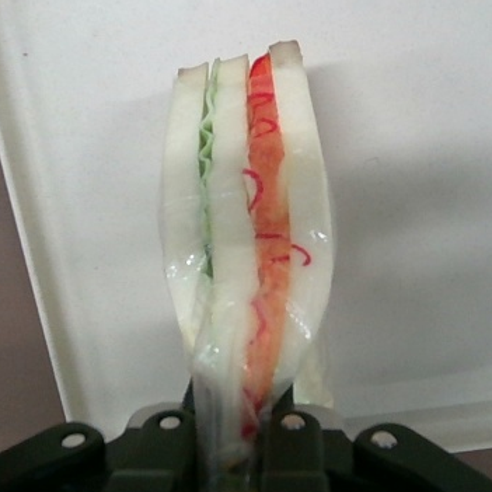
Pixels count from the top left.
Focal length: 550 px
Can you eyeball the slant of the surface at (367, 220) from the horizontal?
around 1°

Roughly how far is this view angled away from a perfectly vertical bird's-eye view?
around 17°

